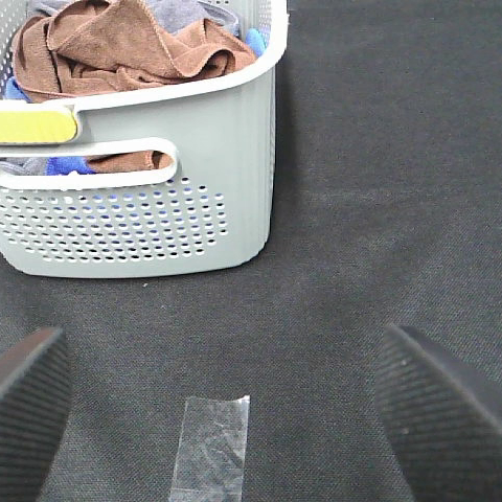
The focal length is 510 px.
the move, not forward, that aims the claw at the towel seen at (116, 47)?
Left by 88 millimetres, up by 59 millimetres.

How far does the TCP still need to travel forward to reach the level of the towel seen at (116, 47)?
382 millimetres.

